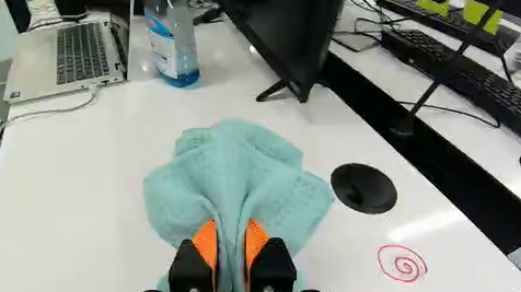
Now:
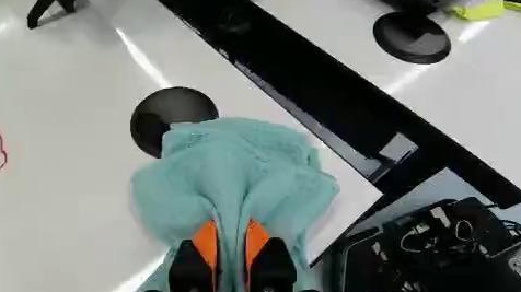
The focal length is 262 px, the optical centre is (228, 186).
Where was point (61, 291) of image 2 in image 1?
hidden
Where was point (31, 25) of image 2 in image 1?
[258, 100]
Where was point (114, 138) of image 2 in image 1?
hidden
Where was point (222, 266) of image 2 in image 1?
moved
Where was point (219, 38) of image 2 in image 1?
[391, 138]
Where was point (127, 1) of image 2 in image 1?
[322, 98]
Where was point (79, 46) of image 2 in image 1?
[290, 120]
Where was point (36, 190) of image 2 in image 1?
hidden
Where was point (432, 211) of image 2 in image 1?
out of view
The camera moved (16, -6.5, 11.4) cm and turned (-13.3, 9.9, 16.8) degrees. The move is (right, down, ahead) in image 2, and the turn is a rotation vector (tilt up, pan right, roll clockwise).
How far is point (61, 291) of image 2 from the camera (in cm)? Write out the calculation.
Match in image 1: hidden, so can't triangulate
Depth ≈ 20.1 cm
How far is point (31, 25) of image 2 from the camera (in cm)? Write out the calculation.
Match in image 1: (258, 100)
Lens distortion: small
Without the rotation = (258, 100) rotated by (13.3, -9.9, -16.8) degrees = (175, 27)
Parallax in x = 175 - 31 = 144 px
Pixels from centre = 175 - 228 = -53 px
Depth = (focal length × move right - pixels from centre × move ahead) / parallax = (262 × 16 - (-53) × 11.4) / 144 = (4192 - (-604.2)) / 144 = 4796.2 / 144 = 33.3 cm
